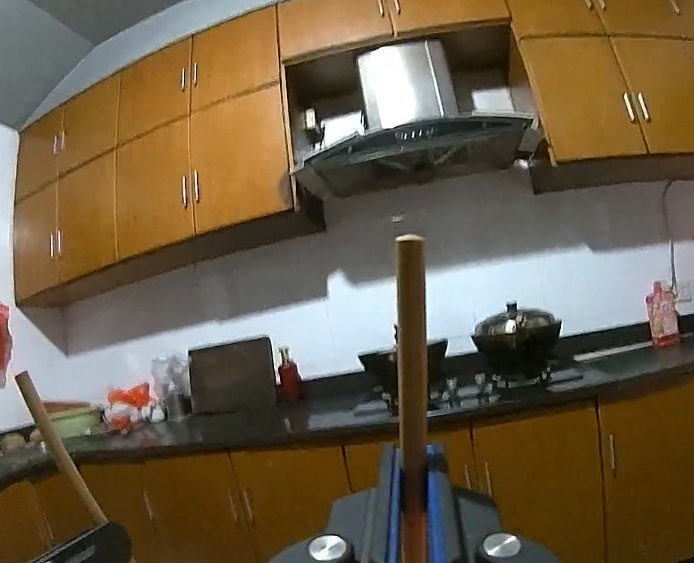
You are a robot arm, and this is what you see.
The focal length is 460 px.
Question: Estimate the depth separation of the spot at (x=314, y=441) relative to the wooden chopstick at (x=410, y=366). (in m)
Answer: 1.22 m

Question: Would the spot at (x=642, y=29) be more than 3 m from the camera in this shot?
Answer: nope

